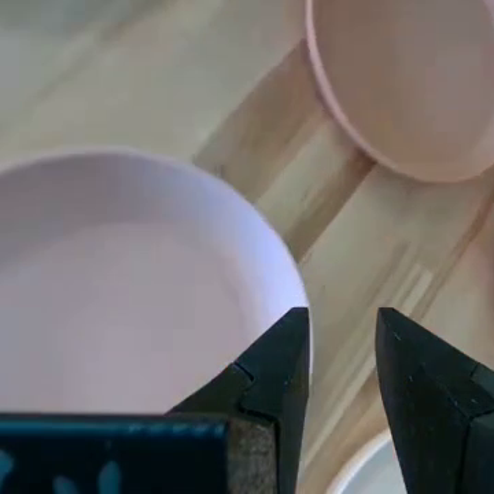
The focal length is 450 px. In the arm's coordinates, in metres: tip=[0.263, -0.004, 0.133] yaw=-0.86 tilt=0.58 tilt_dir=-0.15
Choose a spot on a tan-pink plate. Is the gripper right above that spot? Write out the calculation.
Tan-pink plate: at (421, 62)
Spot straight below the gripper: (206, 290)
Error right in the picture: about 0.147 m
Error up in the picture: about 0.153 m
Picture right, in the arm's axes = (cos(yaw), sin(yaw)) = (cos(-0.86), sin(-0.86)) = (0.652, -0.758)
Picture up, in the arm's axes = (-sin(yaw), cos(yaw)) = (0.758, 0.652)
Move = error right * picture right + error up * picture up = 0.147 * (0.652, -0.758) + 0.153 * (0.758, 0.652) = (0.212, -0.012) m
New position = tip + move = (0.263, -0.004) + (0.212, -0.012) = (0.475, -0.016) m
Length of the move = sqrt(0.212^2 + (-0.012)^2) = 0.212 m
Lined up (within 0.02 m)? 0.212 >= 0.02, so no
